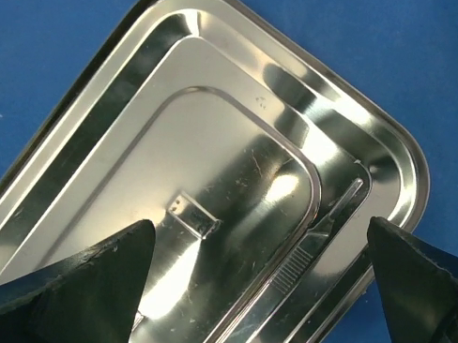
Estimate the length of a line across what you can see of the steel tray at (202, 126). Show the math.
Actual size ≈ 17.1 cm
Edges: (57, 108), (337, 319)
Apparent size = √((337 - 57)² + (319 - 108)²) = 351 px
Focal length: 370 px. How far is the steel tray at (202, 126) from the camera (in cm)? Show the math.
Distance from the camera = focal length · actual size / apparent size = 370 · 17.1 / 351 = 18.0 cm
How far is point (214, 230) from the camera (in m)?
0.174
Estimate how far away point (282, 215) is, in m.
0.171
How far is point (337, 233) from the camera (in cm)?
16.8
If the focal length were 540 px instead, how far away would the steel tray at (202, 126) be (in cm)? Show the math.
Distance from the camera = focal length · actual size / apparent size = 540 · 17.1 / 351 = 26.3 cm
